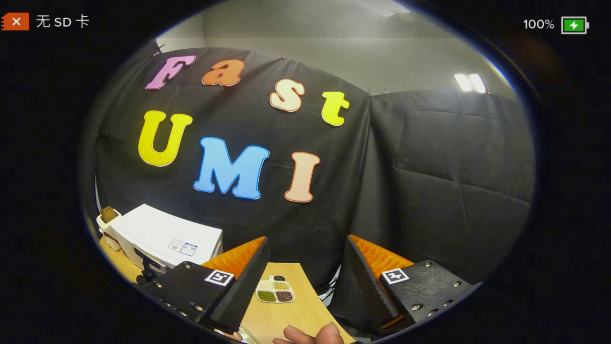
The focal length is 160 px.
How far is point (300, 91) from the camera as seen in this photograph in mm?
694

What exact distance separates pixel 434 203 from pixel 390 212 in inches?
9.24

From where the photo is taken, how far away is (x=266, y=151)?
2.110 ft

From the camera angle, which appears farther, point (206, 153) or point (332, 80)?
point (332, 80)

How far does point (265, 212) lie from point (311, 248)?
365 mm

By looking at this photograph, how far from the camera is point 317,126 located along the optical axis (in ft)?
2.46

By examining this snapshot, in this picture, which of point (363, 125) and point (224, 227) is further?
point (363, 125)

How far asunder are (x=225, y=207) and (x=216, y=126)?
1.314 feet

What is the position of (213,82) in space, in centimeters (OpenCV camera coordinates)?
(-44.2, -49.8, 48.8)

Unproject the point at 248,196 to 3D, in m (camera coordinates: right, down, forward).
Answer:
(-0.253, 0.104, 0.627)

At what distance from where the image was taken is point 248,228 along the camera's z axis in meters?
0.63

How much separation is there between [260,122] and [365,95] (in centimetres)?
79.8

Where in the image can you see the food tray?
[275, 291]

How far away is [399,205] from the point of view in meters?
0.62

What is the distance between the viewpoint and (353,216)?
764 millimetres

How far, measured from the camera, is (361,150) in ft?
2.81

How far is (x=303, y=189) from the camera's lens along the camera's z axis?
73.4cm
